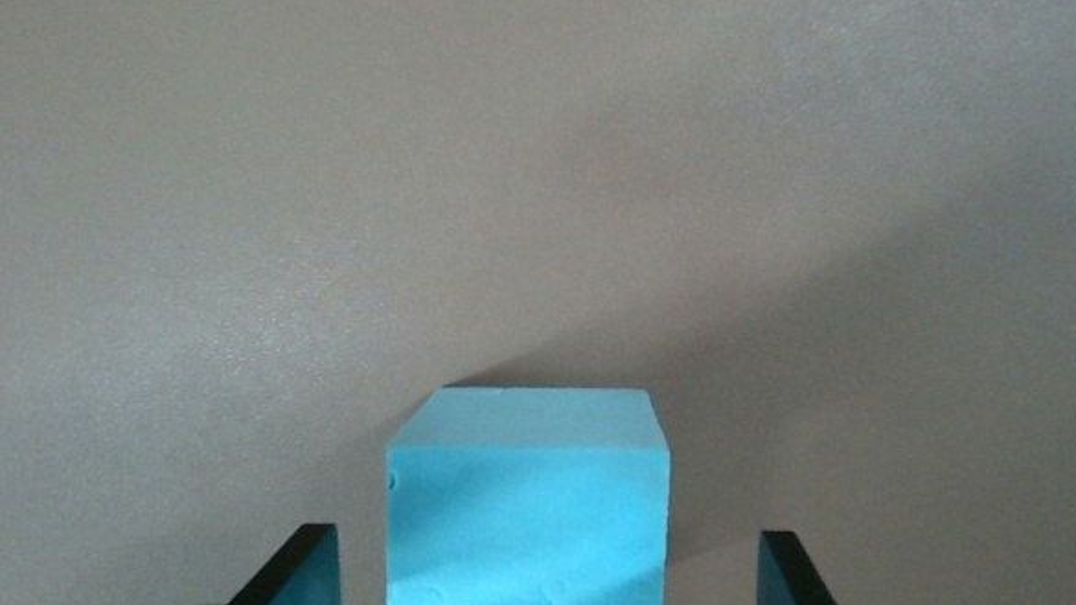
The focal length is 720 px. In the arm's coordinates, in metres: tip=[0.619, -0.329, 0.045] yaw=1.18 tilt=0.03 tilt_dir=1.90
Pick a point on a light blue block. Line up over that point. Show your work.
Light blue block: at (528, 495)
Going straight down, the gripper lands at: (549, 566)
Offset right in the image ≈ -0.004 m
Offset up in the image ≈ 0.020 m
Image right, in the arm's axes = (cos(yaw), sin(yaw)) = (cos(1.18), sin(1.18)) = (0.381, 0.925)
Image up, in the arm's axes = (-sin(yaw), cos(yaw)) = (-0.925, 0.381)
Move = offset right · image right + offset up · image up = -0.004 · (0.381, 0.925) + 0.020 · (-0.925, 0.381) = (-0.020, 0.004) m
Target = tip + move = (0.619, -0.329) + (-0.020, 0.004) = (0.599, -0.325) m
Distance to move = √((-0.020)² + 0.004²) = 0.02040 m
Lined up to begin with (within 0.02 m)? 0.02040 ≥ 0.02, so no
